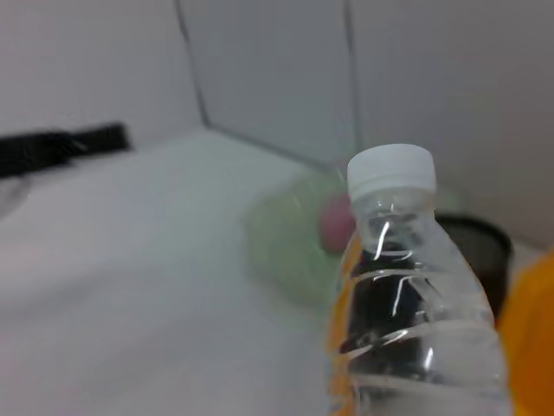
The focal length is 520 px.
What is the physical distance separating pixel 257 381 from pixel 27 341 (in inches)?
8.60

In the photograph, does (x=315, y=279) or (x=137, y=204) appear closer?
(x=315, y=279)

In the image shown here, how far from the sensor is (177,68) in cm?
96.3

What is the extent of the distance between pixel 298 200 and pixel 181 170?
0.219 m

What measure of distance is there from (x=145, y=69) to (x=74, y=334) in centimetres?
58.8

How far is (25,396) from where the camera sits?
0.407 metres

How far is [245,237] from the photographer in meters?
0.570

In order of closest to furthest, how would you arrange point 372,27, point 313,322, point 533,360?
point 533,360 → point 313,322 → point 372,27

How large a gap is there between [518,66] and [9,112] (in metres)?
0.731

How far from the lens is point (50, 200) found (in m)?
0.709

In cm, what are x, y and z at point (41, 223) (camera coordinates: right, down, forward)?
(-30.0, 1.7, 65.7)

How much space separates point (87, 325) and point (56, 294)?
0.073 metres

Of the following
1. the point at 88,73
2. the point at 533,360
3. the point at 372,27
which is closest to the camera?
the point at 533,360

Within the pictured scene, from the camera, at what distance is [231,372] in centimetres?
40.2

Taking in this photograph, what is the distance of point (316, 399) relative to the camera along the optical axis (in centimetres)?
37.0

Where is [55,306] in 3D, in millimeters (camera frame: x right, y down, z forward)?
(-218, 93, 508)

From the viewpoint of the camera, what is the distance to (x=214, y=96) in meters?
0.918

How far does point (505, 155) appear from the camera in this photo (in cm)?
53.1

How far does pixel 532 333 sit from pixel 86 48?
0.790 metres

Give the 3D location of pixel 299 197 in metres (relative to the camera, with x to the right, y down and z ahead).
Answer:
(0.019, -0.014, 0.610)

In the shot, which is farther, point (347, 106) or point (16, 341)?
point (347, 106)

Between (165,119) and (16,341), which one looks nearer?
(16,341)

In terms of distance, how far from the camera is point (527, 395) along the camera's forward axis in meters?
0.342
